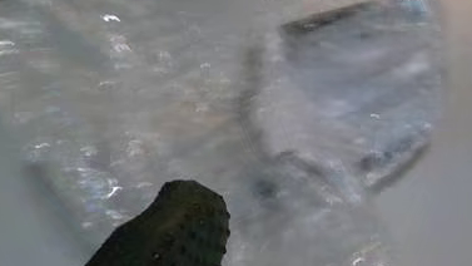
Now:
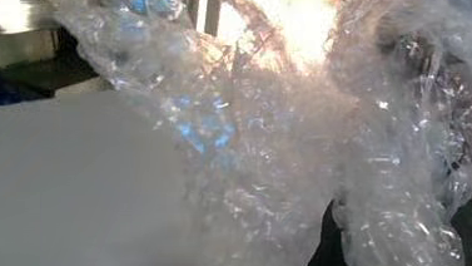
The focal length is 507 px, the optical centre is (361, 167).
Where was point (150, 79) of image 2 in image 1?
out of view
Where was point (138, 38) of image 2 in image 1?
out of view
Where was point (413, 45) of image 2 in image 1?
out of view
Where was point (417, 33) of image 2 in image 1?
out of view
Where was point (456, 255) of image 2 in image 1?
on the gripper
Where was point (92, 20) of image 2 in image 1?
out of view
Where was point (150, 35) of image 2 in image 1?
out of view
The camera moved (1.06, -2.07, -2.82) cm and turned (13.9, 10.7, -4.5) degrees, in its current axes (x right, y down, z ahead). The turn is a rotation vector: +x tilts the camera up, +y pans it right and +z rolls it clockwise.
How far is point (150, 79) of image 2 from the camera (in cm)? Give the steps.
In image 1: out of view, so can't triangulate
Depth ≈ 13.2 cm
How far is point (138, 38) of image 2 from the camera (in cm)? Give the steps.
In image 1: out of view, so can't triangulate
Depth ≈ 13.1 cm
